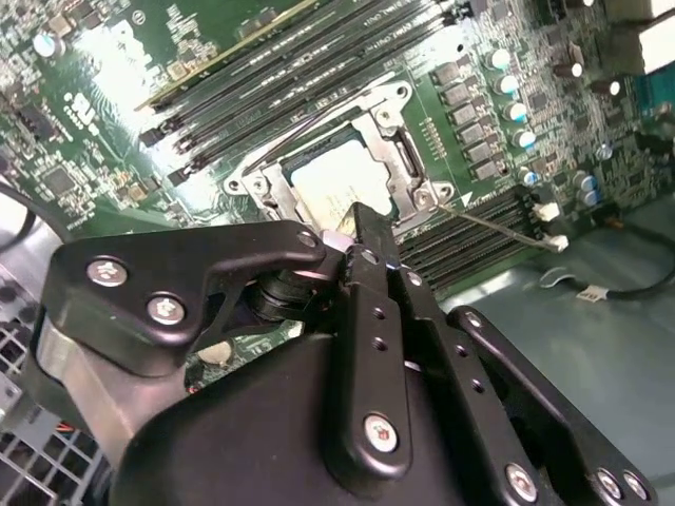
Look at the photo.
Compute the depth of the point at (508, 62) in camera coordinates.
0.190 m

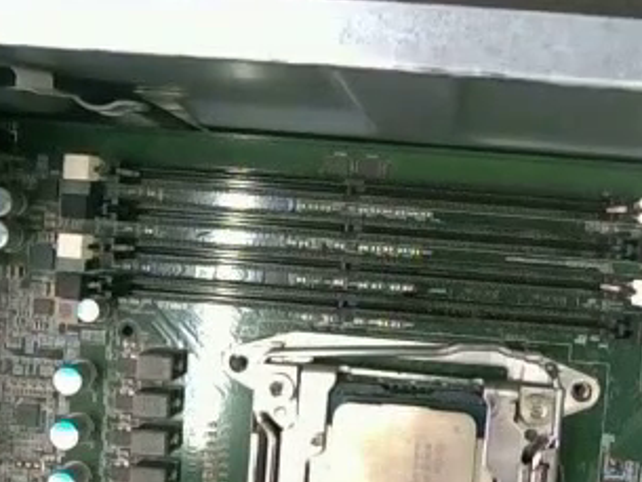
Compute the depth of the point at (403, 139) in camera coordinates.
0.227 m

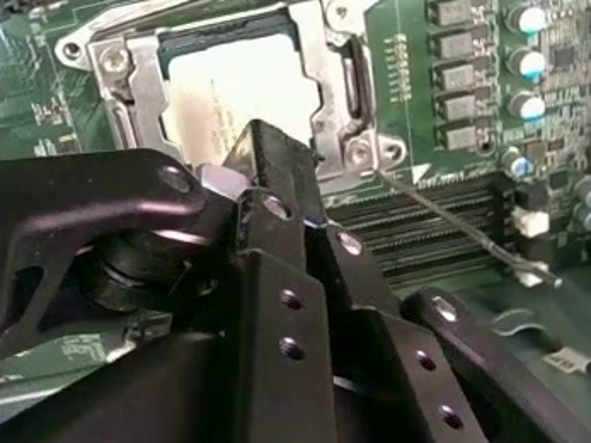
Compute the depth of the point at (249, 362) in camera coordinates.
0.077 m

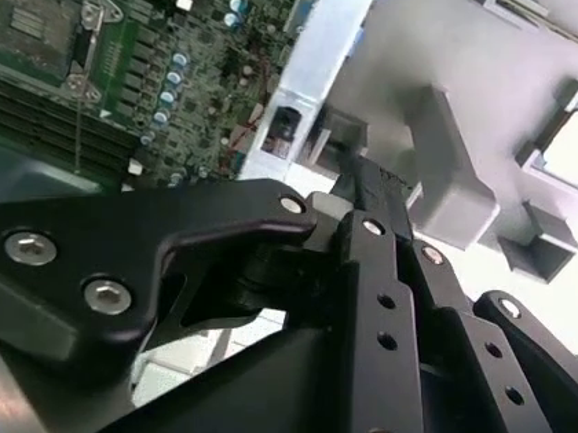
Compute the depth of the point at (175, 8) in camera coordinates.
0.321 m

